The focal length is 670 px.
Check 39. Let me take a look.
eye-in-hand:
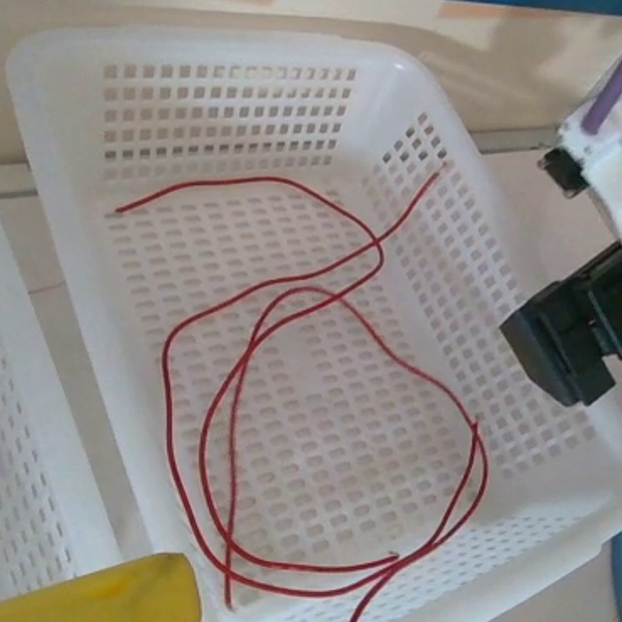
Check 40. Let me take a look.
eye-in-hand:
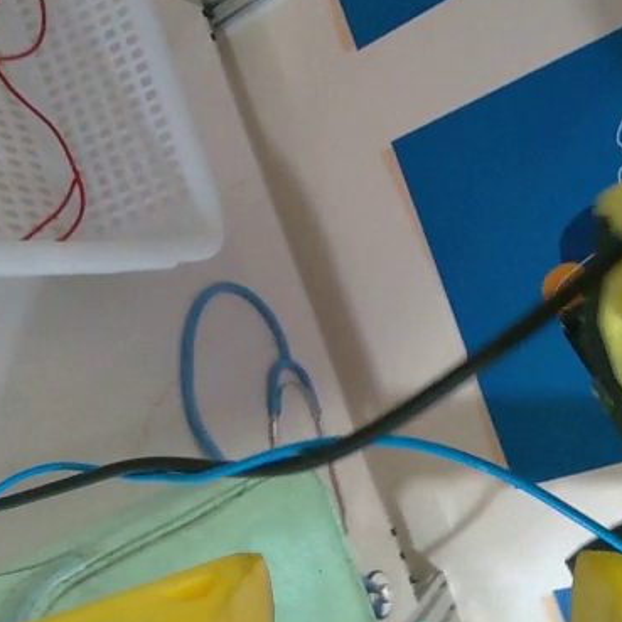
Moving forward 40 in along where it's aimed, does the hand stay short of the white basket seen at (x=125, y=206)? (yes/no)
No.
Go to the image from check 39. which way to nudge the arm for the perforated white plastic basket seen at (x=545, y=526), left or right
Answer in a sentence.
It's right for the perforated white plastic basket seen at (x=545, y=526).
